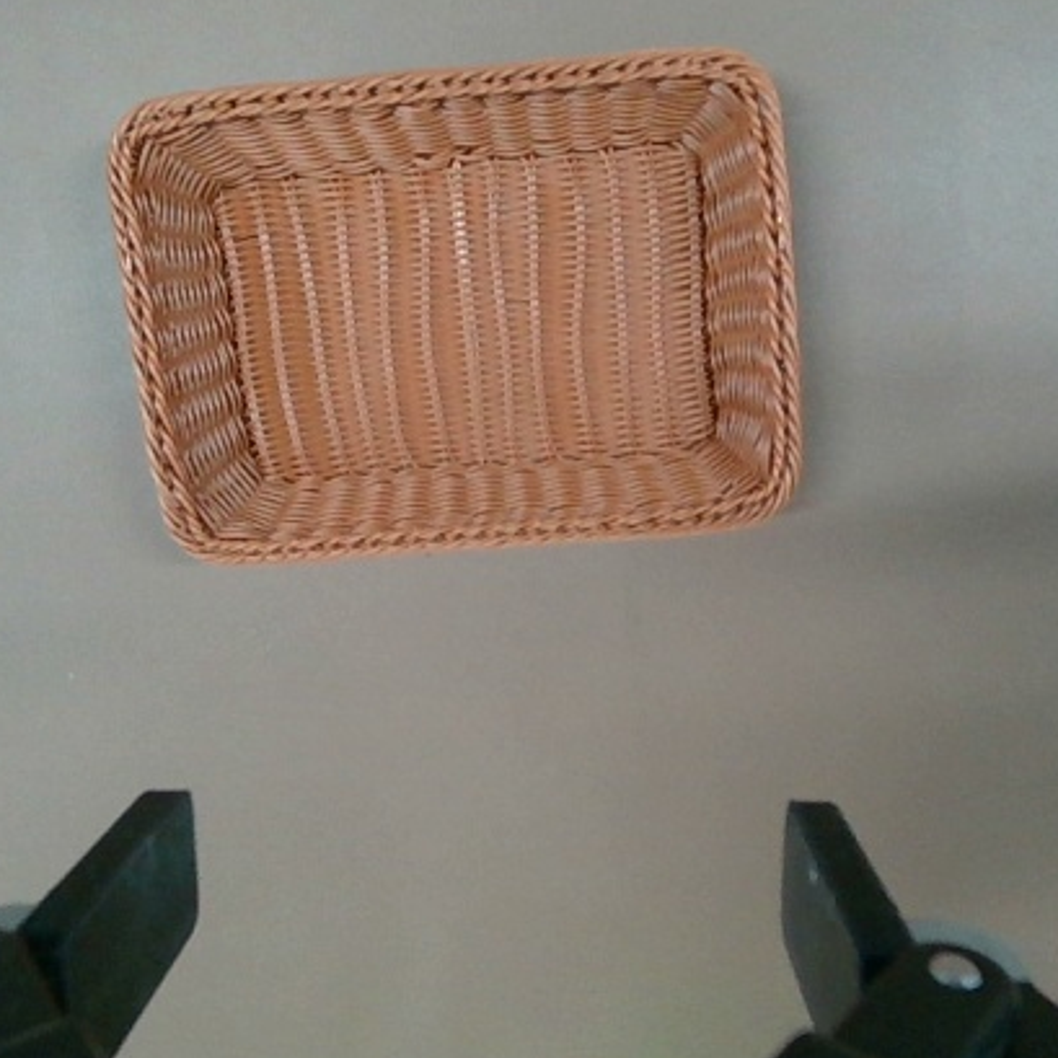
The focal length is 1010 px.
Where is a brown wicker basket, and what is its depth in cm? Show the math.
Pixel: (456, 309)
Edges: (133, 338), (793, 281)
Size in the image = sqrt((793 - 133)**2 + (338 - 281)**2) = 662 px
Actual size ~ 34.4 cm
Distance from the camera = focal length * actual size / size in the image = 1010 * 34.4 / 662 = 52.5 cm
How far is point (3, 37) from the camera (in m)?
0.556
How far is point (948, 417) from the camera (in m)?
0.587
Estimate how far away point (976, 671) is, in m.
0.612
